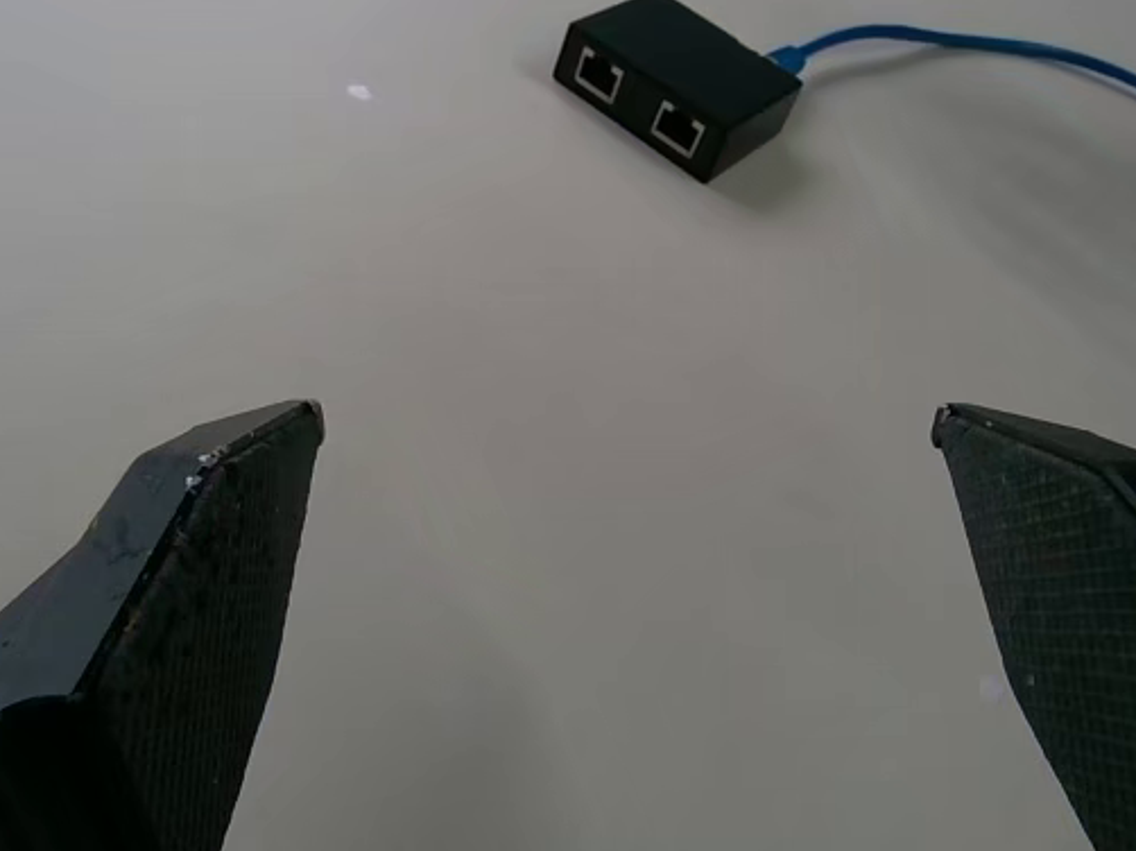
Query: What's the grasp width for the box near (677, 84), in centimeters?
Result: 6cm
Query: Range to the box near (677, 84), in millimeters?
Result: 244mm
